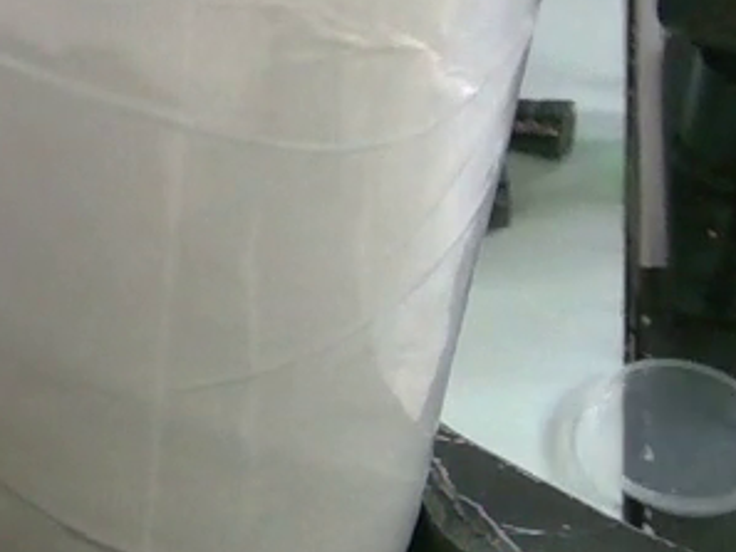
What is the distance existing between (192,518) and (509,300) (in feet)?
1.40

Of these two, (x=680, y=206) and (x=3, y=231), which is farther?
(x=680, y=206)

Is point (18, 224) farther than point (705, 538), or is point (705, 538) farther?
point (705, 538)

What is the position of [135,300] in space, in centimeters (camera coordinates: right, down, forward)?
(-1.4, 0.2, 6.4)

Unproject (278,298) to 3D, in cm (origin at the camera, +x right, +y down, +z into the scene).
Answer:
(-0.6, 0.1, 6.8)

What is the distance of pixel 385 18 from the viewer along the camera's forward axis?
0.06 m

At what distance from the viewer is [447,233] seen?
76 mm

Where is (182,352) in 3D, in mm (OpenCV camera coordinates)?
(-12, 5, 67)

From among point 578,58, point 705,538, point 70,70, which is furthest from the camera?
point 578,58

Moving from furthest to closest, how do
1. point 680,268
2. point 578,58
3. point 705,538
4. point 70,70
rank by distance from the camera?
1. point 578,58
2. point 680,268
3. point 705,538
4. point 70,70

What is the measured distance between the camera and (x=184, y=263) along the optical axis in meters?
0.06

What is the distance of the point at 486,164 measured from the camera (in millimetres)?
78

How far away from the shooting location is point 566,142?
0.55 meters

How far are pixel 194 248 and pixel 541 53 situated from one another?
1.896ft

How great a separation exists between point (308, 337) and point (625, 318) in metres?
0.43

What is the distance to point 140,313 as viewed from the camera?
6.4cm

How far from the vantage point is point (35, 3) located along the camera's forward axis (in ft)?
0.18

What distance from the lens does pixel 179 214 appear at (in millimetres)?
62

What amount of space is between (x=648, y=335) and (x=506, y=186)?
0.10 m

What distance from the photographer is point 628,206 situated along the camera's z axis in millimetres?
536

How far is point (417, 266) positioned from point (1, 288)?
2.8 centimetres

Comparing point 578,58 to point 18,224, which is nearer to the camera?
point 18,224

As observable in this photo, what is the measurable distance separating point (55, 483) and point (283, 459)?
0.02 metres
